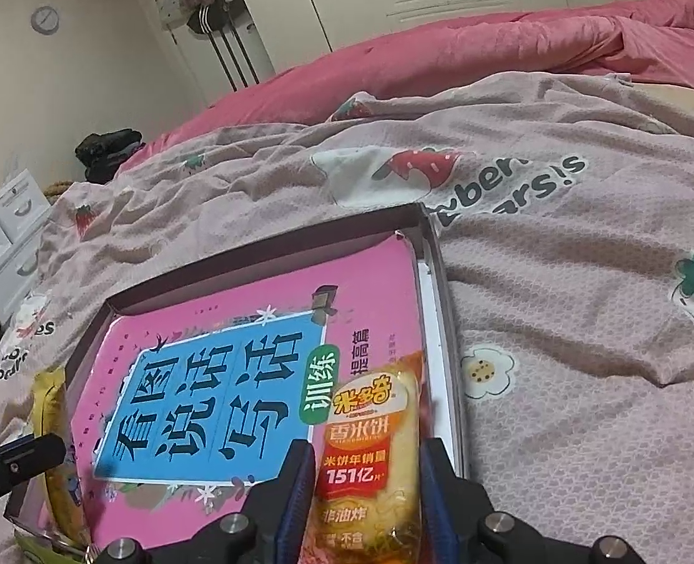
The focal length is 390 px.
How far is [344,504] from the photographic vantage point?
4.09 inches

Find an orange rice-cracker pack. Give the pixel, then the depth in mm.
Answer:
(368, 477), 110 mm

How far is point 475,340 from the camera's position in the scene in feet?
0.603

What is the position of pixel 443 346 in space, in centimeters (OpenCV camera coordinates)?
(4.7, 3.1, 18.0)

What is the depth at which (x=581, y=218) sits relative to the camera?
0.201 meters

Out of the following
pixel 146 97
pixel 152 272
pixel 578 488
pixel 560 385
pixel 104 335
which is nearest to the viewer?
pixel 578 488

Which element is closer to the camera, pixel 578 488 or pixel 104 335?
pixel 578 488

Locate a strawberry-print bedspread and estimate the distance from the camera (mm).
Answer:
(656, 352), 137 mm

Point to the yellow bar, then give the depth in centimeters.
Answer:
(53, 415), 16.6 centimeters

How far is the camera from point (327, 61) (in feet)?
2.354

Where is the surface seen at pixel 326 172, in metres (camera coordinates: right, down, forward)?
(-0.020, -0.106, 0.362)

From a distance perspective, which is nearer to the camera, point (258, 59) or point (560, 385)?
point (560, 385)

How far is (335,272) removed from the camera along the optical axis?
0.870 feet

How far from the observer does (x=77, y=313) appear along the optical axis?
38.6 centimetres

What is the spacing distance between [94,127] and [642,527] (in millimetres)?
2778

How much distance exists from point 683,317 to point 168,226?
52.3cm

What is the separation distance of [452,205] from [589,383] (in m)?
0.176

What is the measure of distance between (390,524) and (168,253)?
38.3 centimetres

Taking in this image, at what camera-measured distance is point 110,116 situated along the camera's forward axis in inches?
82.06

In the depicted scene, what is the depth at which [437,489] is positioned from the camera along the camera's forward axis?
84 millimetres
